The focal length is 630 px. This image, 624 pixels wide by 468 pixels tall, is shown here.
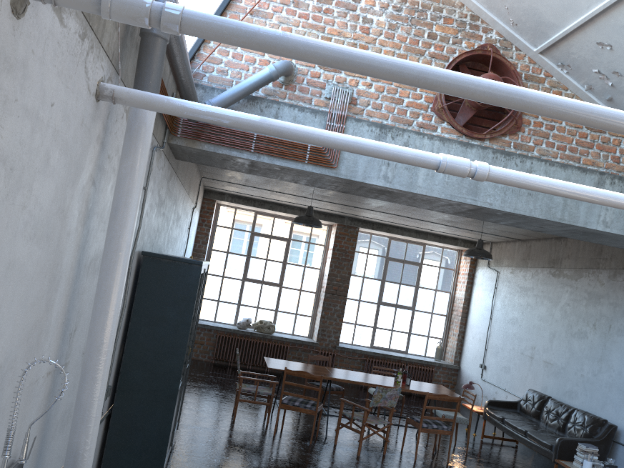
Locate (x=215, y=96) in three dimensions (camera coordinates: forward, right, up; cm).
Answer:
(660, -100, 143)

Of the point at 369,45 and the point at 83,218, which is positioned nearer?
the point at 83,218

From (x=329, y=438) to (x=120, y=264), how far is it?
6.76 m

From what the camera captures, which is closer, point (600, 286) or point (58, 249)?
point (58, 249)

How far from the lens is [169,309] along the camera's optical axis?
592cm

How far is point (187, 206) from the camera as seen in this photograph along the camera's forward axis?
1074 centimetres

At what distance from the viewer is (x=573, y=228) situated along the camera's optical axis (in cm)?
736

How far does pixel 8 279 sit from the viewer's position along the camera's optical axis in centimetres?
251

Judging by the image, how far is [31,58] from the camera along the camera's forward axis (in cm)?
231

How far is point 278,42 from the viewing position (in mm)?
2165

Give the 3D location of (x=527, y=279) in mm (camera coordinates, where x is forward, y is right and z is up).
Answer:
(12761, 4379, -928)

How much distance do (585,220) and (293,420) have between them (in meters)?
5.61

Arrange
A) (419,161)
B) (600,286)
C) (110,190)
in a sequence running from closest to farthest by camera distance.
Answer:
(419,161)
(110,190)
(600,286)

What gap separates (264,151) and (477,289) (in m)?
9.96

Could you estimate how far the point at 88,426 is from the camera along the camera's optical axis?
348cm

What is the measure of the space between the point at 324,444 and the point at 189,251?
574 centimetres

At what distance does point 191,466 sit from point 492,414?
5.86 meters

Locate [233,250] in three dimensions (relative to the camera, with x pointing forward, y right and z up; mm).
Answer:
(15618, -1930, -404)

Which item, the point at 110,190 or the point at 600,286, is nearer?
the point at 110,190

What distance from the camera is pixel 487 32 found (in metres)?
7.14

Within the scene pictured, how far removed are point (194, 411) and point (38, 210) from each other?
7.52m

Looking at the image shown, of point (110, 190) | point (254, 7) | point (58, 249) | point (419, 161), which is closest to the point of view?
point (58, 249)

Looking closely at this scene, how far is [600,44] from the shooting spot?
6.26m
